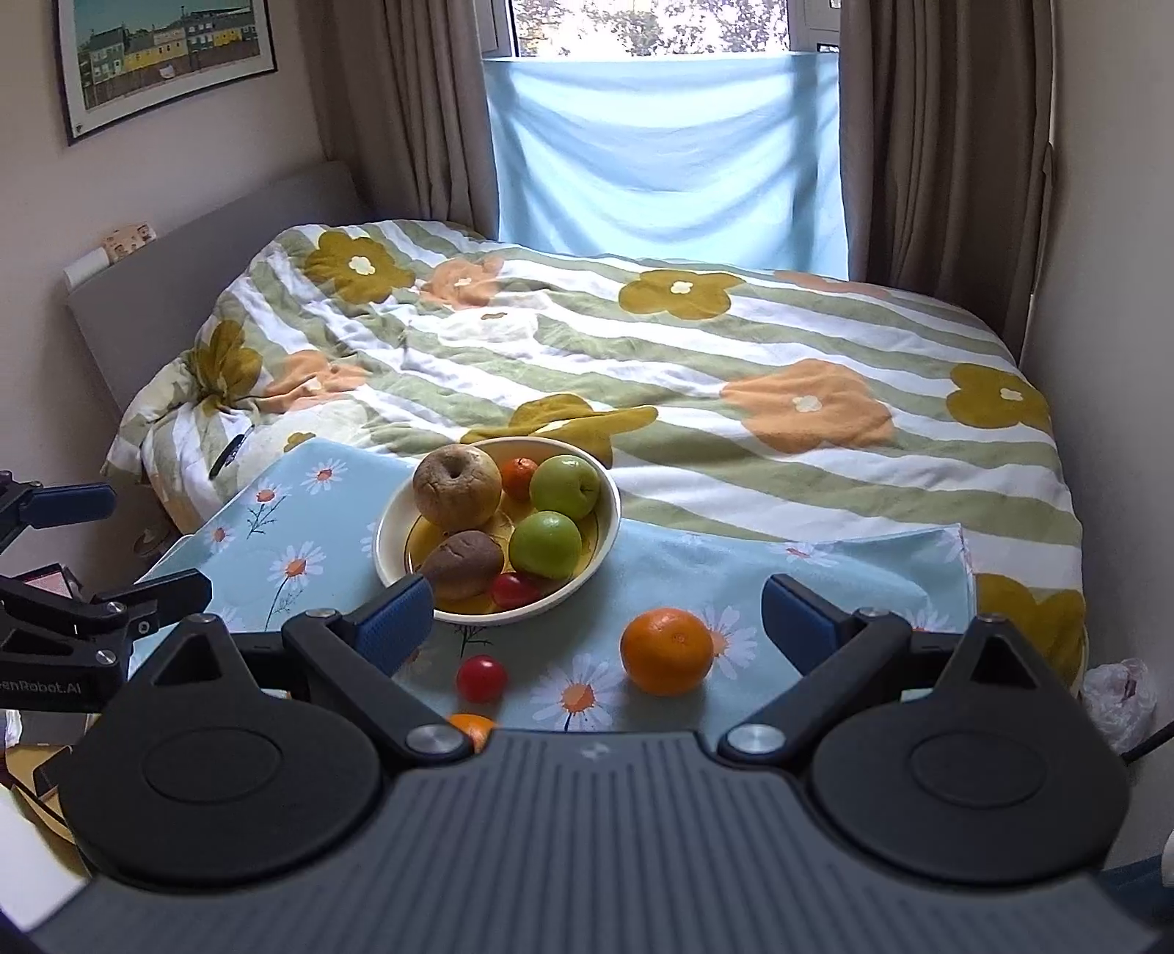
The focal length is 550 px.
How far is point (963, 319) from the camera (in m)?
1.06
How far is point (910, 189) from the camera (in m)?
1.10
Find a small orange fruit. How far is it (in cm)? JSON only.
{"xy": [522, 478], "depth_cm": 46.1}
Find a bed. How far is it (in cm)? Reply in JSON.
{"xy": [734, 353], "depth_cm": 98.8}
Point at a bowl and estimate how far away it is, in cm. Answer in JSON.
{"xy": [602, 540], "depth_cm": 40.6}
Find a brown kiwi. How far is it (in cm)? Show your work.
Pixel: (463, 563)
Edge pixels: (445, 540), (481, 594)
Apparent span = √((481 − 445)² + (594 − 540)²) = 65 px
True span ≈ 4.8 cm
Distance from the camera = focal length × true span ÷ apparent span = 550 × 4.8 ÷ 65 = 40.6 cm
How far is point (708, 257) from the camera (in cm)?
156.3
